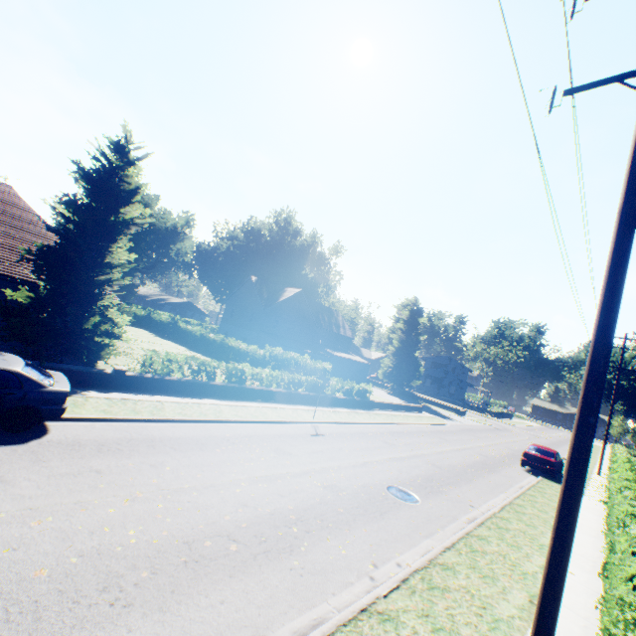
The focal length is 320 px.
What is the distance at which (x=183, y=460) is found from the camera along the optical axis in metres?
8.98

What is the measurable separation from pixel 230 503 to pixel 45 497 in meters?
3.57

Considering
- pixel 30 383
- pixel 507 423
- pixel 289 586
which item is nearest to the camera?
pixel 289 586

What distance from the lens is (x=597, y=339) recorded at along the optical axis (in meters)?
4.04

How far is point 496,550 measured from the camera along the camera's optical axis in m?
8.66

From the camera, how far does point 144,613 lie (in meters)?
4.36

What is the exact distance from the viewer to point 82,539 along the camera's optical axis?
5309 millimetres

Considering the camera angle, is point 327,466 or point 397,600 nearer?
point 397,600

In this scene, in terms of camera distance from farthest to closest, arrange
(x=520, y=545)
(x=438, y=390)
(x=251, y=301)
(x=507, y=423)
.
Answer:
1. (x=438, y=390)
2. (x=507, y=423)
3. (x=251, y=301)
4. (x=520, y=545)

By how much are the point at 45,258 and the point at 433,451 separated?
20998 millimetres

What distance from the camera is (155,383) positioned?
14500mm

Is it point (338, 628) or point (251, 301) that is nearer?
point (338, 628)

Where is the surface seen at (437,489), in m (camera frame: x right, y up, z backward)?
(4.67, -6.69, -12.41)

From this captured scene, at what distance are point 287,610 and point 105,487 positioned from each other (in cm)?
456

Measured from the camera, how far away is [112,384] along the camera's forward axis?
43.5 ft

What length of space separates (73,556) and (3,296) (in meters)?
13.7

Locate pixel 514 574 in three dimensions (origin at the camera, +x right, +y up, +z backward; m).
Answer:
(4.74, -6.20, -7.68)

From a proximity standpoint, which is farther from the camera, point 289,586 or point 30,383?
point 30,383

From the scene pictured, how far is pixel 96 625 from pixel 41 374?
702 cm

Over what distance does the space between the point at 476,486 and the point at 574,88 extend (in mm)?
14760

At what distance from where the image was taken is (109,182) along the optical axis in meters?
12.9

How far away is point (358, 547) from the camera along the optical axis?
23.7 feet

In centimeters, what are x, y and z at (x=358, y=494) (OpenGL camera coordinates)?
(126, -553, -996)
